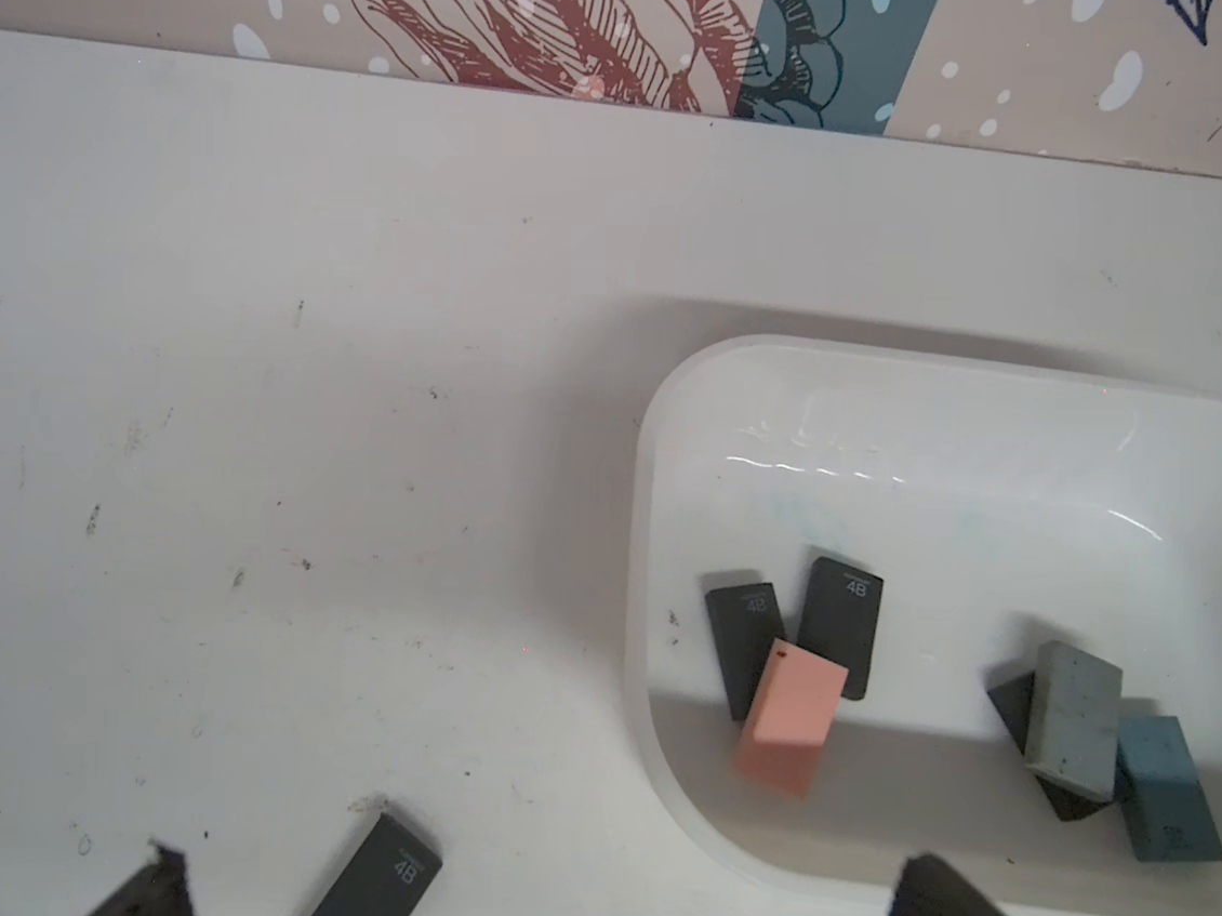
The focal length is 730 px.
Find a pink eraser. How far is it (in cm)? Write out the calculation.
Pixel: (799, 685)
Edge pixels: (751, 705), (827, 731)
Size in pixels = √((827 − 751)² + (731 − 705)²) = 80 px
True size ≈ 2.7 cm
Distance = focal length × true size / size in pixels = 730 × 2.7 / 80 = 24.6 cm
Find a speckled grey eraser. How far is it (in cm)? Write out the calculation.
Pixel: (1073, 720)
Edge pixels: (1067, 789), (1086, 653)
Size in pixels = √((1086 − 1067)² + (789 − 653)²) = 137 px
True size ≈ 4.6 cm
Distance = focal length × true size / size in pixels = 730 × 4.6 / 137 = 24.5 cm
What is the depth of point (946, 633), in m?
0.280
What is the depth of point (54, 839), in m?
0.240
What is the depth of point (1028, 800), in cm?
25.6
